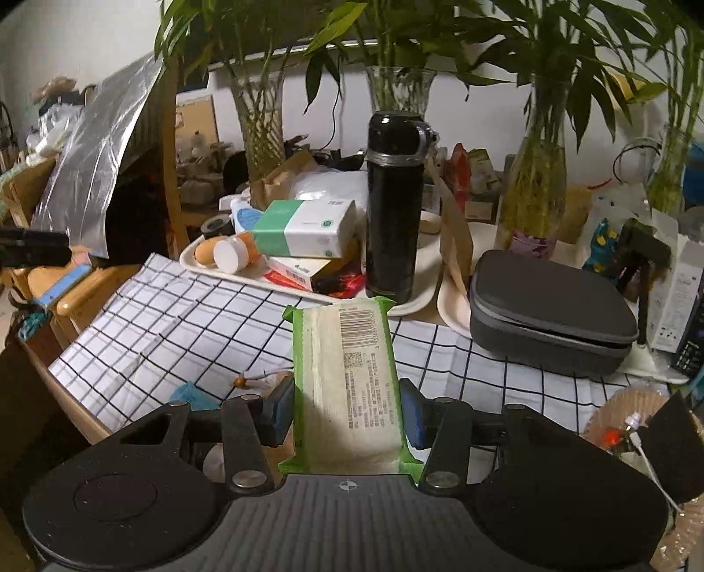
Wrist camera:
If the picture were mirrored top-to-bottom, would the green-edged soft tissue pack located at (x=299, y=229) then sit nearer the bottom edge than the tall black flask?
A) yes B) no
B)

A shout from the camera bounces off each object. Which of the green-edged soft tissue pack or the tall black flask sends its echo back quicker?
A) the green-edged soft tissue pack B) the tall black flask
B)

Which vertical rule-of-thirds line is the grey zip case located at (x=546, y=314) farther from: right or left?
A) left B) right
A)

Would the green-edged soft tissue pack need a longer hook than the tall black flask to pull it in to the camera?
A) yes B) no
A)

